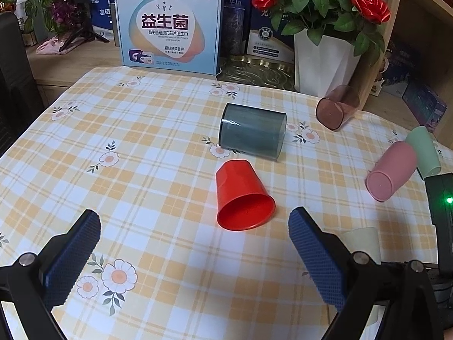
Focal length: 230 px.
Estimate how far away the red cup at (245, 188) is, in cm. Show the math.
Real span ~ 8.4 cm
Endpoints: (245, 159), (246, 229)
Span in pixels = sqrt((246 - 245)**2 + (229 - 159)**2) = 70 px
Distance from the camera = focal length * real span / span in pixels = 230 * 8.4 / 70 = 27.6 cm
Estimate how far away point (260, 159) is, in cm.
34.6
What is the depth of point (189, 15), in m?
0.494
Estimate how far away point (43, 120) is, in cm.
40.4
